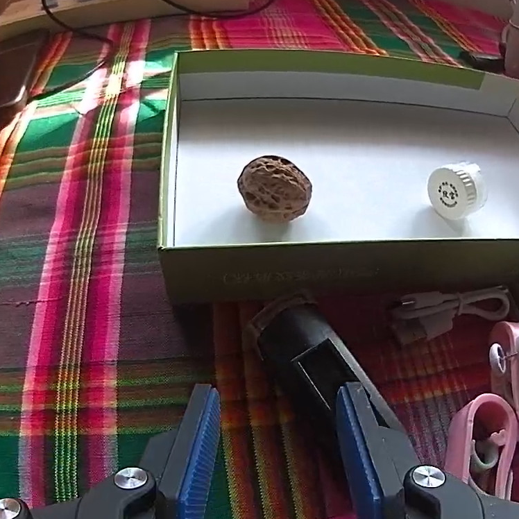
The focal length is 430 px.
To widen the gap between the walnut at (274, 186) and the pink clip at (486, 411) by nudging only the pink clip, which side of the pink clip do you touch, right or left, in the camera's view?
left
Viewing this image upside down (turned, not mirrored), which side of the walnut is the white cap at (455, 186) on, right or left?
left
